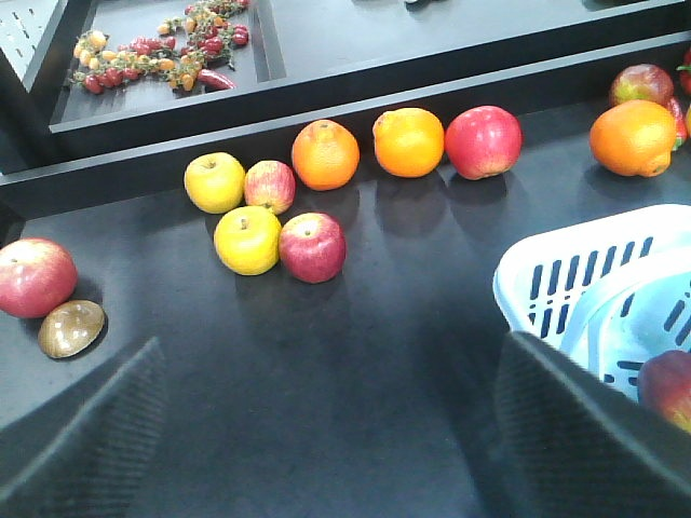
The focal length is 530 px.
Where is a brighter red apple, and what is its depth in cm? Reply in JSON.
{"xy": [37, 267], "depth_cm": 59.8}
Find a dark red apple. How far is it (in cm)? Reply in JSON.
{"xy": [483, 139], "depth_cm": 65.2}
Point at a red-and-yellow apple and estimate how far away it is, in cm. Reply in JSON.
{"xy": [270, 178], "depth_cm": 67.8}
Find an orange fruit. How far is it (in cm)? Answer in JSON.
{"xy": [634, 134], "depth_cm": 62.3}
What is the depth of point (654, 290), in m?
0.489
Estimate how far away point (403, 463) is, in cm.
47.1
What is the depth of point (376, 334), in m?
0.566
